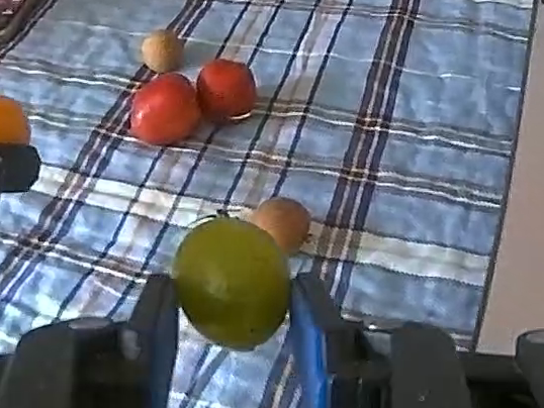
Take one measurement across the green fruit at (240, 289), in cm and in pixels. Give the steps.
Physical size ≈ 2.6 cm
Opposite edges: (186, 235), (278, 328)
Size in the image = √((278 - 186)² + (328 - 235)²) = 131 px
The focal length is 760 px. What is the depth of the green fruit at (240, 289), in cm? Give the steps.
Depth = focal length · physical size / size in the image = 760 · 2.6 / 131 = 15.1 cm
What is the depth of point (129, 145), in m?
0.365
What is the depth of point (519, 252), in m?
0.280
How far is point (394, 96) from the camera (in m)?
0.375
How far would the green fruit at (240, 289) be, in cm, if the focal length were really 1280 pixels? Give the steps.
Depth = focal length · physical size / size in the image = 1280 · 2.6 / 131 = 25.4 cm
